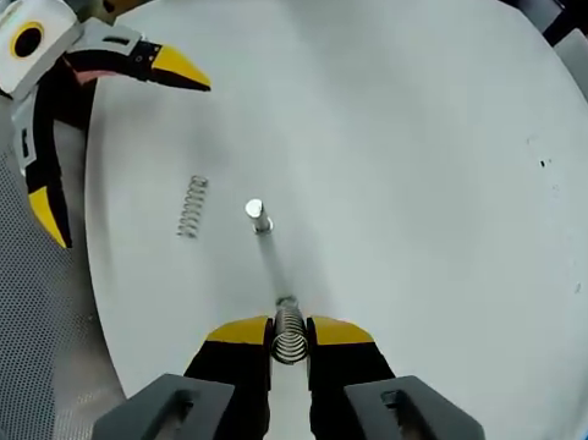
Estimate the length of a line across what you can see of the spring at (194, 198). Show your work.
Actual size ~ 5.4 cm
Endpoints: (186, 236), (199, 176)
Size in the image = sqrt((199 - 186)**2 + (236 - 176)**2) = 61 px
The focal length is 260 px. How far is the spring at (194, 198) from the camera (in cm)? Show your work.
Distance from the camera = focal length * actual size / size in the image = 260 * 5.4 / 61 = 23.0 cm
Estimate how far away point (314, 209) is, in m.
0.21
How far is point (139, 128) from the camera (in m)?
0.24
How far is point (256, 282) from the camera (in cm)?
19.9
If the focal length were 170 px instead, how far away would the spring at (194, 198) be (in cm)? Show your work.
Distance from the camera = focal length * actual size / size in the image = 170 * 5.4 / 61 = 15.0 cm
